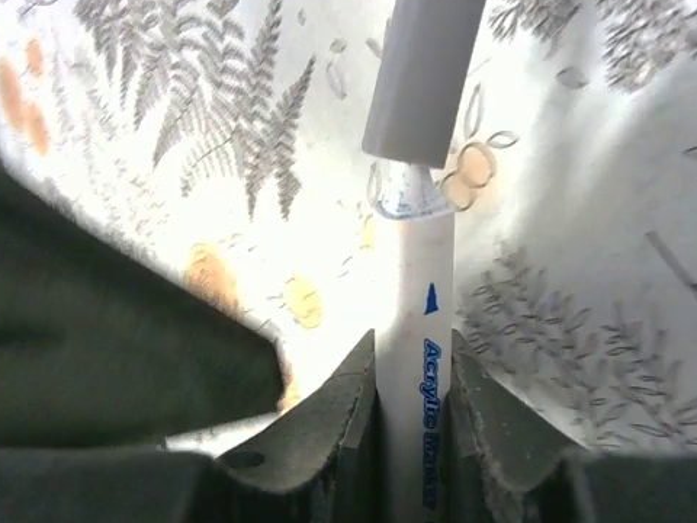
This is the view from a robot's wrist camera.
The spot at pixel (571, 211) is how far from the camera?
Options: 12 cm | 8 cm
12 cm
Give me the depth of the spot at pixel (160, 86).
Options: 23 cm | 47 cm
23 cm
what depth is the spot at pixel (658, 151) at
Options: 18 cm | 10 cm
10 cm
